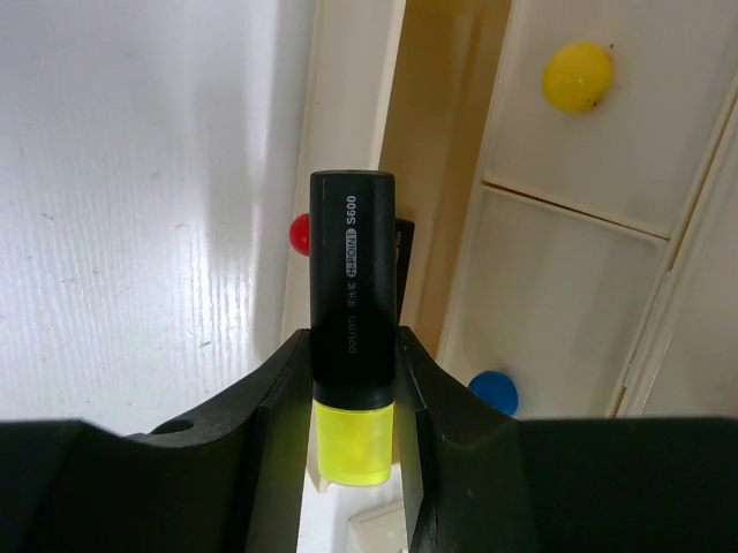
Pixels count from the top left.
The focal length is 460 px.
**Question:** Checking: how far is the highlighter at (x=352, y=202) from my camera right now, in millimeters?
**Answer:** 125

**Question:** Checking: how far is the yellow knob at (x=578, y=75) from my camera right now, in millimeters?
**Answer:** 129

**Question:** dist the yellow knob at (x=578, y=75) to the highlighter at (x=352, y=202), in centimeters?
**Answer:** 7.4

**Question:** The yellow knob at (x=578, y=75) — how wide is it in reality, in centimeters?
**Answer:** 1.8

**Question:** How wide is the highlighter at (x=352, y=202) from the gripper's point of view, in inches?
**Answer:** 1.0

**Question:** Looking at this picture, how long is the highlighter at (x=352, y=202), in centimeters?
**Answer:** 9.5

